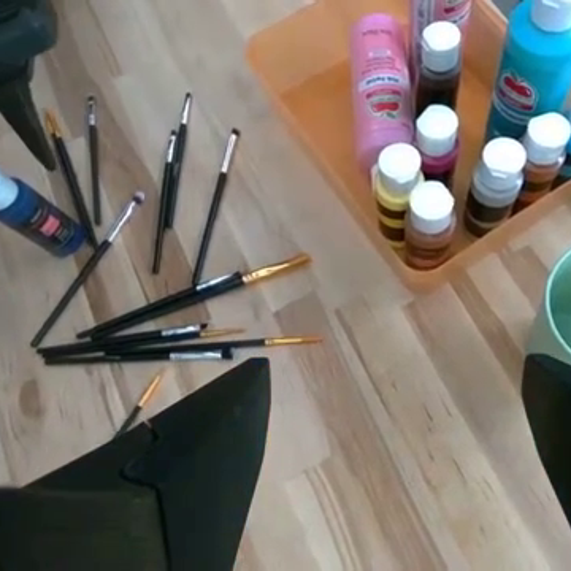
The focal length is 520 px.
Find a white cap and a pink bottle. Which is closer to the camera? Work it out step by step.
White cap: at (436, 124), depth: about 33.3 cm
Pink bottle: at (384, 103), depth: about 40.4 cm
Comparison: 33.3 < 40.4
Closer to the camera: white cap
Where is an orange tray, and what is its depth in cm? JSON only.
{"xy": [300, 49], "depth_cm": 45.2}
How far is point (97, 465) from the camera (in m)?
0.062
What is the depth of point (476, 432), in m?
0.364
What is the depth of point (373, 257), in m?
0.415
